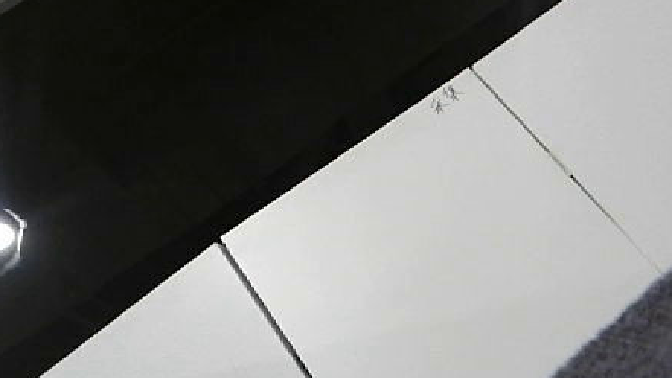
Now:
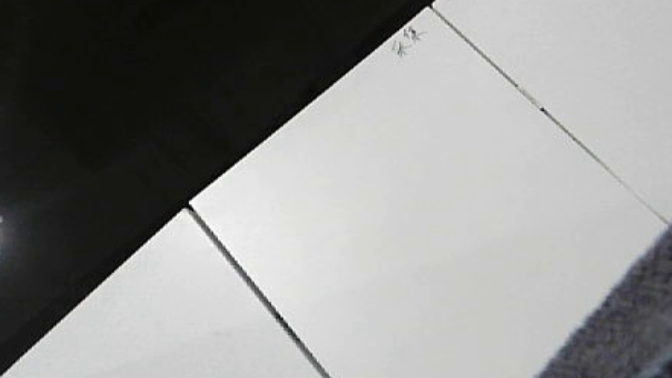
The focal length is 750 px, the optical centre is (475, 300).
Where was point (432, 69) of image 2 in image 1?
[468, 129]
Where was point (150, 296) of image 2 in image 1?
[173, 325]
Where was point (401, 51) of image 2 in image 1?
[439, 108]
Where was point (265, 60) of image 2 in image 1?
[300, 92]
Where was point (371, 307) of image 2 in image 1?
[388, 356]
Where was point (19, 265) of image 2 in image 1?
[37, 271]
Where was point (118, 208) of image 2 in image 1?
[141, 223]
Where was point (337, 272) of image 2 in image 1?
[358, 318]
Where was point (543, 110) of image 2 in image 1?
[572, 177]
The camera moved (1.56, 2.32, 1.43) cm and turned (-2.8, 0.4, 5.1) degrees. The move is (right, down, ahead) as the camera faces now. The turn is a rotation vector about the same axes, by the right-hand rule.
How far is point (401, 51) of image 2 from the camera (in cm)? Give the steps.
Same point in image 1: (439, 108)
Lens distortion: small
Corrected for the turn = (439, 108) rotated by (2.8, -0.4, -5.1) degrees = (414, 73)
Disparity in y = 73 - 51 = 22 px
Pixels from centre = 73 - 300 = -227 px
Depth = (focal length * move down - pixels from centre * move ahead) / disparity = (750 * 2.32 - (-227) * 1.43) / 22 = (1740 - (-324.61)) / 22 = 2064.61 / 22 = 93.8 cm
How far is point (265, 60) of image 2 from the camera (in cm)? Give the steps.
Same point in image 1: (300, 92)
Lens distortion: small
Corrected for the turn = (300, 92) rotated by (2.8, -0.4, -5.1) degrees = (272, 69)
Disparity in y = 69 - 60 = 9 px, too small to triangulate
Depth by eye: about 252.1 cm
